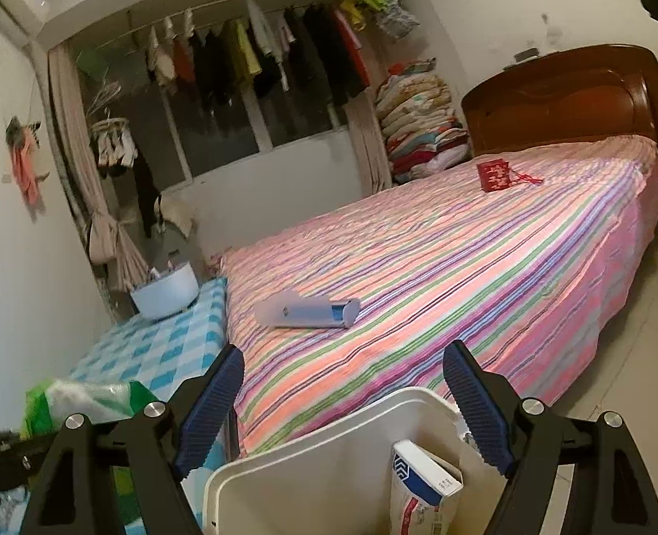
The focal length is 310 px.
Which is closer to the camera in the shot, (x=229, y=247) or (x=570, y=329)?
(x=570, y=329)

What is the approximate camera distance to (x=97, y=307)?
134.7 cm

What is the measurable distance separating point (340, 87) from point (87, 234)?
219.3 cm

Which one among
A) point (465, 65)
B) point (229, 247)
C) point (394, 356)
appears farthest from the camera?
point (229, 247)

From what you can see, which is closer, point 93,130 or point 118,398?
point 118,398

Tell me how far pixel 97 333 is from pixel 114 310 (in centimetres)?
36.1

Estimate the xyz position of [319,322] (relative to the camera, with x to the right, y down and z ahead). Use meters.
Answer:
(-0.013, 0.073, 0.410)

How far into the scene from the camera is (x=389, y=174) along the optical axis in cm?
280.3

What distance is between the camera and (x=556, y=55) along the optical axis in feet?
3.879

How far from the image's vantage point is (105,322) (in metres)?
1.372

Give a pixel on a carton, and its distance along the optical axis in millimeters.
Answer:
(424, 490), 202 millimeters

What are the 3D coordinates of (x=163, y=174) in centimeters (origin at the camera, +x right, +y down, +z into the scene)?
(-151.2, -82.8, 242.8)

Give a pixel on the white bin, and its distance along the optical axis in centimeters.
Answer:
[324, 485], 23.7 centimeters

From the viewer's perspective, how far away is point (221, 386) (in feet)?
0.310

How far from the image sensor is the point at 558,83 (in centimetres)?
127.1

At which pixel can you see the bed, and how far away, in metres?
[444, 274], 0.448 metres

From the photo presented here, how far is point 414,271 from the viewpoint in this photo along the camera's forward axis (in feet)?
1.639

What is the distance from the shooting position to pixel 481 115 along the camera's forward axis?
6.661ft

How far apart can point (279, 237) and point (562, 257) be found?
4.050ft

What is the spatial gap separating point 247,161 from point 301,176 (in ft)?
1.768
